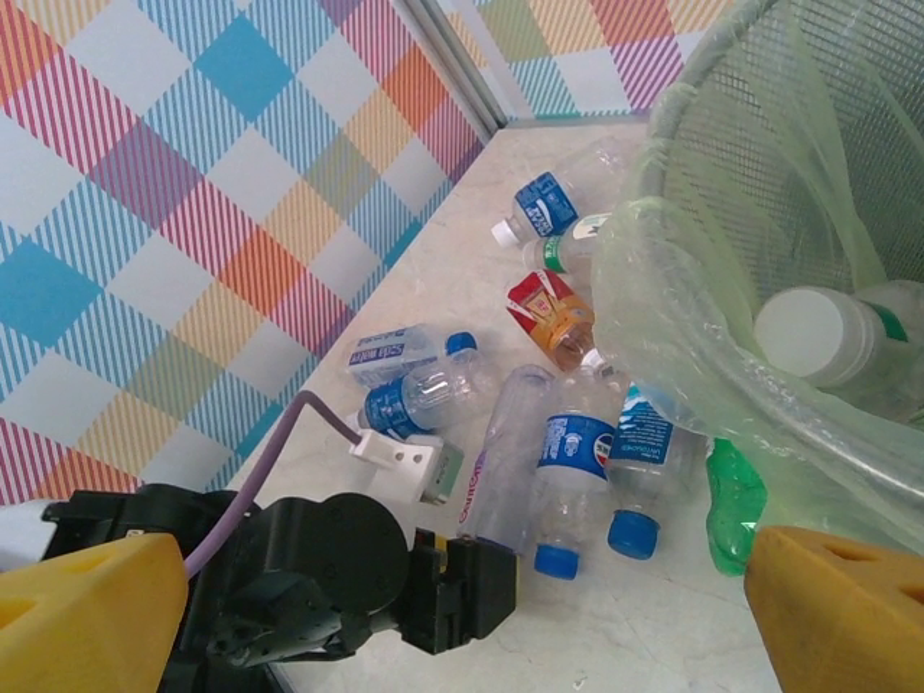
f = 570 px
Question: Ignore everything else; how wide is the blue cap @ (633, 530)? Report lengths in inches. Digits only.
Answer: 1.2

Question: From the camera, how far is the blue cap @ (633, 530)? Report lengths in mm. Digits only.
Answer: 371

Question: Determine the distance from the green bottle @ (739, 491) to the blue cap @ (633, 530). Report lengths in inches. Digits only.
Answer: 2.8

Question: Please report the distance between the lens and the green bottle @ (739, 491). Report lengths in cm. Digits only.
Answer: 34.1

